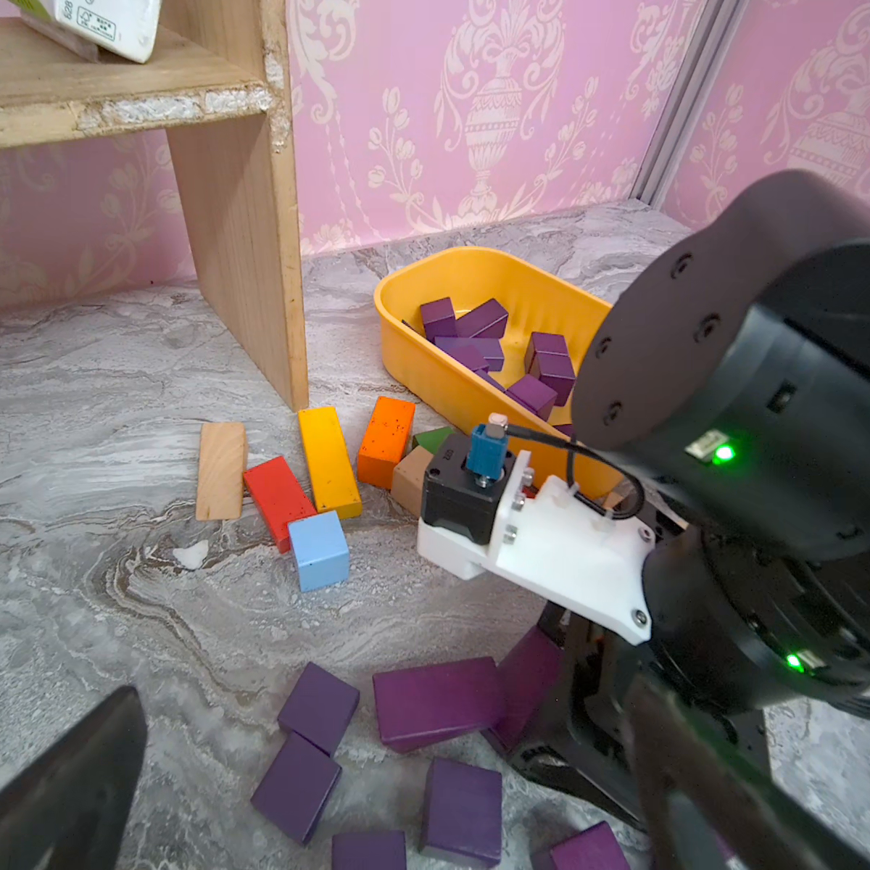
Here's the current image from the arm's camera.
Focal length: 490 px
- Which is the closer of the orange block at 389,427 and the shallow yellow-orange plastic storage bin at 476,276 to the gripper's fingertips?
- the orange block
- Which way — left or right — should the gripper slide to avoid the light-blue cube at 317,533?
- right
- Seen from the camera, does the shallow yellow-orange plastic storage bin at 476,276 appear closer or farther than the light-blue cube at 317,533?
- farther
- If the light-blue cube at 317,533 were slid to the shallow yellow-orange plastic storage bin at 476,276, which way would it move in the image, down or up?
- up
